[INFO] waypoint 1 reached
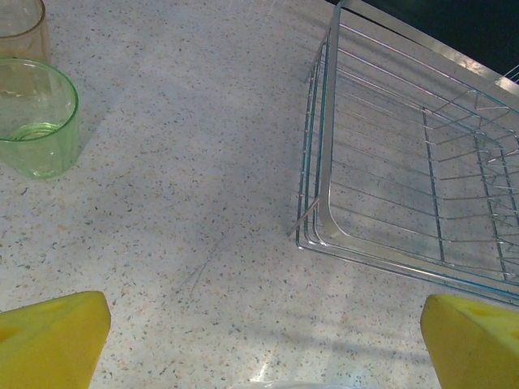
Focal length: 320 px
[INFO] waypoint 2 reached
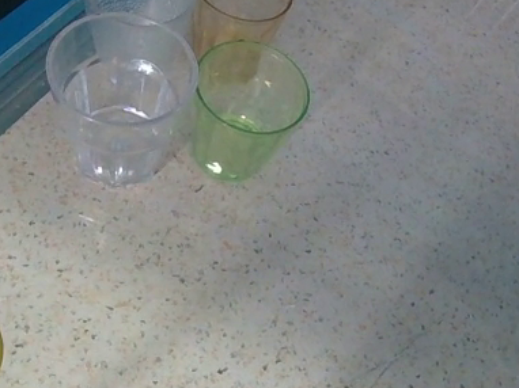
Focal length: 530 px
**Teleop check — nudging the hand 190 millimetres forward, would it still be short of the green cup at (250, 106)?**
yes

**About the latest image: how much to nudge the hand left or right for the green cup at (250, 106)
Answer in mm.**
8 millimetres to the left

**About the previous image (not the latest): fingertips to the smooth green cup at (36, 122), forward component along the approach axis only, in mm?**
215 millimetres

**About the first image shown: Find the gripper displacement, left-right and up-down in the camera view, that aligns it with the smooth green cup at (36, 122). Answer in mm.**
210 millimetres to the left, 1 millimetre up

